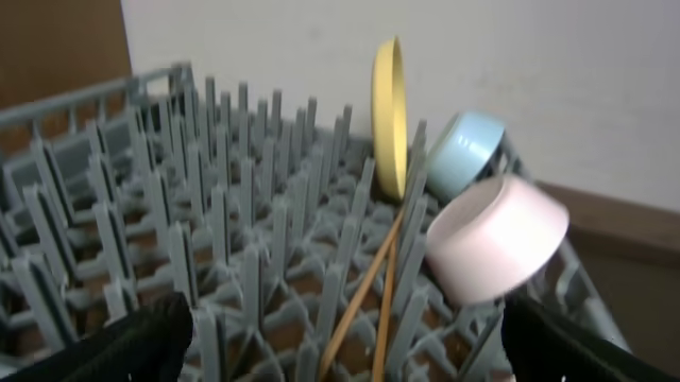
Ignoring left-right and up-down, how far ahead of the fingers along the gripper's axis is the wooden chopstick at column 343, row 327? [cm] Answer: 10.9 centimetres
how much sideways and how much vertical for the gripper to target the wooden chopstick at column 343, row 327
[cm] Answer: 0.1 centimetres to the right / 12.5 centimetres down
